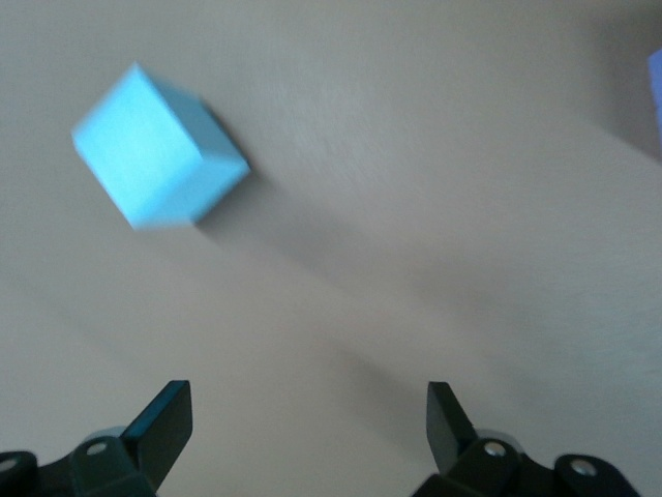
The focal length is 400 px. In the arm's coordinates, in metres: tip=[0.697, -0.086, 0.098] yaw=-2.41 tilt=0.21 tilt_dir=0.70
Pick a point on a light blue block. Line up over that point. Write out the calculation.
Light blue block: at (150, 142)
Where the gripper would land: (351, 334)
Error right in the image ≈ -0.098 m
Error up in the image ≈ 0.119 m
Image right, in the arm's axes = (cos(yaw), sin(yaw)) = (cos(-2.41), sin(-2.41)) = (-0.744, -0.668)
Image up, in the arm's axes = (-sin(yaw), cos(yaw)) = (0.668, -0.744)
Move = error right × image right + error up × image up = -0.098 × (-0.744, -0.668) + 0.119 × (0.668, -0.744) = (0.152, -0.023) m
Goal = tip + move = (0.697, -0.086) + (0.152, -0.023) = (0.849, -0.109) m
Distance to move = √(0.152² + (-0.023)²) = 0.154 m
Lined up to begin with (within 0.02 m)? 0.154 ≥ 0.02, so no
